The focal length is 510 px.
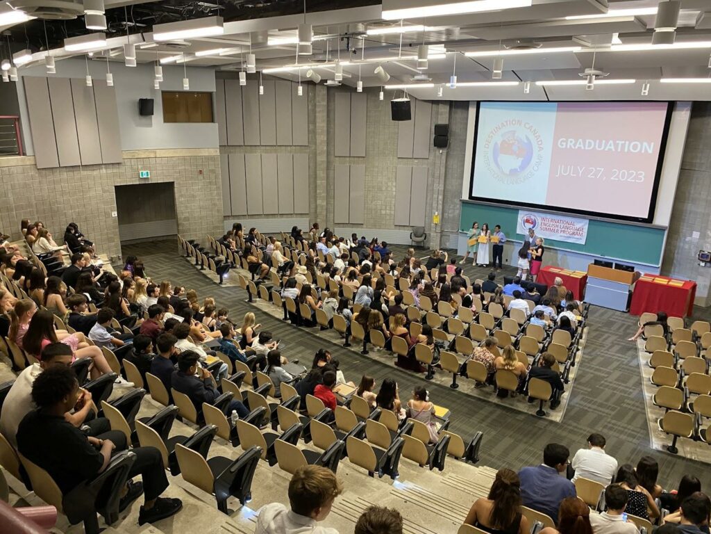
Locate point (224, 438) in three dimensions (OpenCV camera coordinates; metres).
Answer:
(-1.35, 1.76, 5.27)

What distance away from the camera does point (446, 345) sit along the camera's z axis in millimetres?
9094

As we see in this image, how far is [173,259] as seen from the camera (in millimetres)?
15617

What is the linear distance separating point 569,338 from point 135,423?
7.51m

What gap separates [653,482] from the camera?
4.88 meters

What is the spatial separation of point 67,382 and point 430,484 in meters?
3.74

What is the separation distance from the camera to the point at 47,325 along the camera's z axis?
15.0ft

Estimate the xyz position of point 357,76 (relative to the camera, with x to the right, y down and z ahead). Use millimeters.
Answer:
(74, -5814, 15641)

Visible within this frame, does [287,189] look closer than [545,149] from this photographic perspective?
No

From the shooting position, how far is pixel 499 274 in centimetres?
1561

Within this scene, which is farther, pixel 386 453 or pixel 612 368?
pixel 612 368

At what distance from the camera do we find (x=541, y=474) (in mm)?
4473

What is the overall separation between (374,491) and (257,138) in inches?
587

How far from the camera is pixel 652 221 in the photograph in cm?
1314

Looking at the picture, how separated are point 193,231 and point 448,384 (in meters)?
10.9

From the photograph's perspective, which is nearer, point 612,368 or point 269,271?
point 612,368

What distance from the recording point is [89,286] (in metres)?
8.54

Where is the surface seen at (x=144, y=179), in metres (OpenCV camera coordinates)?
(-6.34, -2.61, 15.37)

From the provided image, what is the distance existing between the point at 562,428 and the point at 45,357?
22.2 ft

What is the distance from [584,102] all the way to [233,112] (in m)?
10.9

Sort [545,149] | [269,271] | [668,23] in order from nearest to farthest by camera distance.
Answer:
1. [668,23]
2. [269,271]
3. [545,149]

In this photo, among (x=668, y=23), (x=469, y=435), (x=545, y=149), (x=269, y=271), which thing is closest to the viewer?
(x=668, y=23)

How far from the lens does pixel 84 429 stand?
3.82 meters
